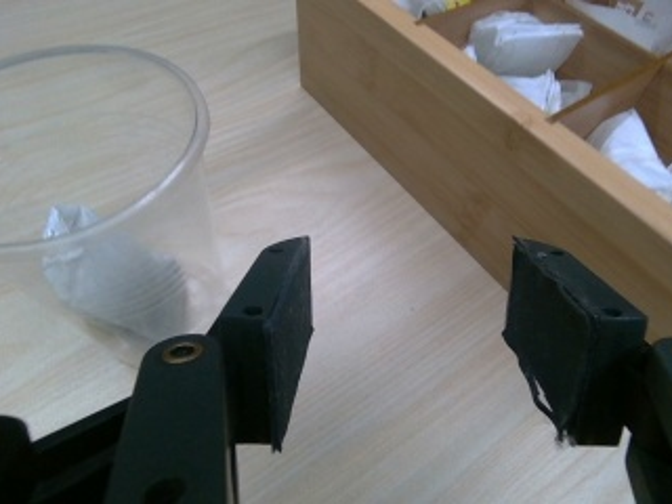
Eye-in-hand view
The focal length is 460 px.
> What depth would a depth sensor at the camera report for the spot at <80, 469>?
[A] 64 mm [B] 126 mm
[A] 64 mm
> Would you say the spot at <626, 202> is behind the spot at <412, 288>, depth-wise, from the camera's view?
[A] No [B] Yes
[A] No
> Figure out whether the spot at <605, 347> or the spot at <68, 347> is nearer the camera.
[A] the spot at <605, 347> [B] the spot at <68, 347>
[A] the spot at <605, 347>
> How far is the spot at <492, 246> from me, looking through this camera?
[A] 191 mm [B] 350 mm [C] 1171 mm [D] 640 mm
[A] 191 mm
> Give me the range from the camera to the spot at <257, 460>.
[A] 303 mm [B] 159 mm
[B] 159 mm
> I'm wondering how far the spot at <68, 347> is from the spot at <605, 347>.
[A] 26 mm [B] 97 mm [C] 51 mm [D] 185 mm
[D] 185 mm
